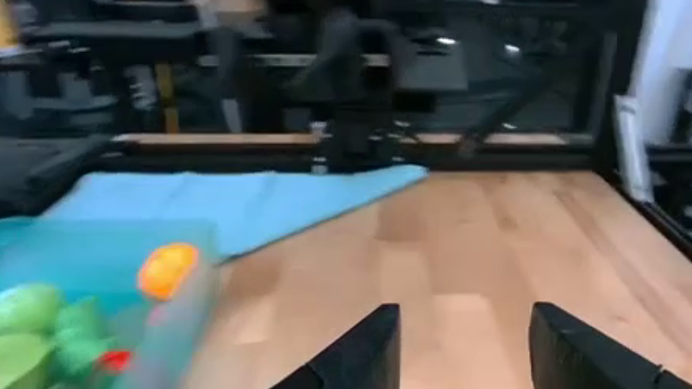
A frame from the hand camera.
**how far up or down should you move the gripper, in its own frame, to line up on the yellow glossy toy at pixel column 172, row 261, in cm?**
Shift 9.8 cm down.

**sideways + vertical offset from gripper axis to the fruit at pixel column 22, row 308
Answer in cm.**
Move the gripper 29.5 cm left and 11.3 cm down.

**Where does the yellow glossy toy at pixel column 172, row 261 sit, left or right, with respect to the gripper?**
Easy: left.

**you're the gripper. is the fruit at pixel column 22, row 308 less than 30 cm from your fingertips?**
no

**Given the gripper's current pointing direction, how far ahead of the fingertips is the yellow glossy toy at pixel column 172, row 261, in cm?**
Roughly 27.1 cm.

